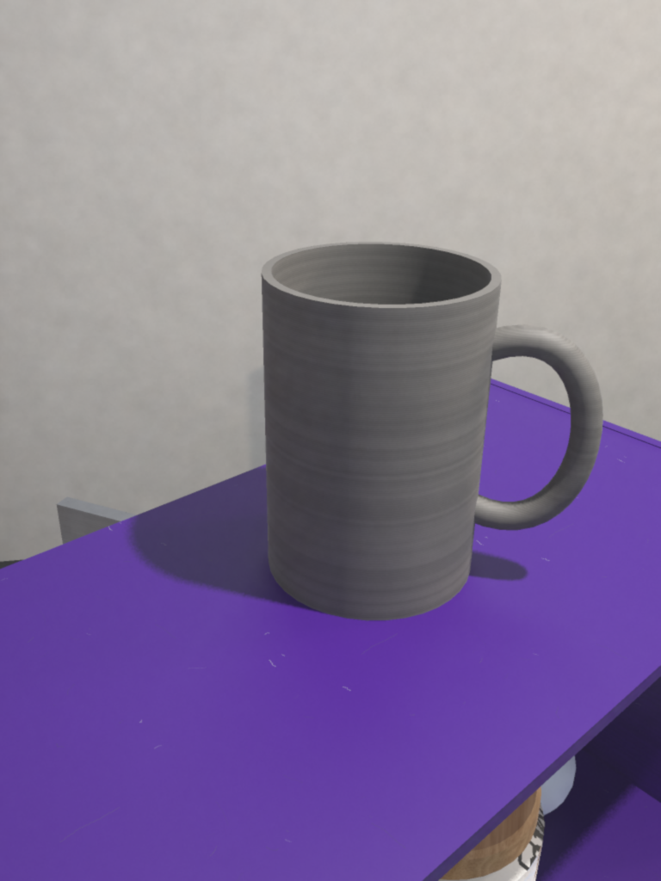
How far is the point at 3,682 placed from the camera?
25.0cm

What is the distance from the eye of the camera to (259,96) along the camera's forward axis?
6.893 ft

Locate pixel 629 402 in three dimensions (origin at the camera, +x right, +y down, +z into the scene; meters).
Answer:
(0.962, -0.123, 2.695)

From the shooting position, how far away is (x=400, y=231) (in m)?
2.316

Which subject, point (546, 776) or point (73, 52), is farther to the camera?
point (73, 52)

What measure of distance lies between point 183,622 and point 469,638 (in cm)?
9.3

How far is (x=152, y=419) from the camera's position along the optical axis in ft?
8.027

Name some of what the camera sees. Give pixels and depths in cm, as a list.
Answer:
- mug [394, 422]: 24.5 cm

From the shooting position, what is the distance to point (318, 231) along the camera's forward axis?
2.278m

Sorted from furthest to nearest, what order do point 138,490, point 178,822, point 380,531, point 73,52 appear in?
point 138,490 → point 73,52 → point 380,531 → point 178,822

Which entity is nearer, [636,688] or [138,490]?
[636,688]

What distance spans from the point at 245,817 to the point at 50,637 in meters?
0.096

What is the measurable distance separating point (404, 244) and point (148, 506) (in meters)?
2.372

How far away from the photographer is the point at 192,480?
2.559 metres

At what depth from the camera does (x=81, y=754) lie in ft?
0.742

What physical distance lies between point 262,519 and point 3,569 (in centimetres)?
9.7

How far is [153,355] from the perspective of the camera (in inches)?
92.91

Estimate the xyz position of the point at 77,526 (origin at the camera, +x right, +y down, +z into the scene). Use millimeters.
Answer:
(-314, 106, 1041)
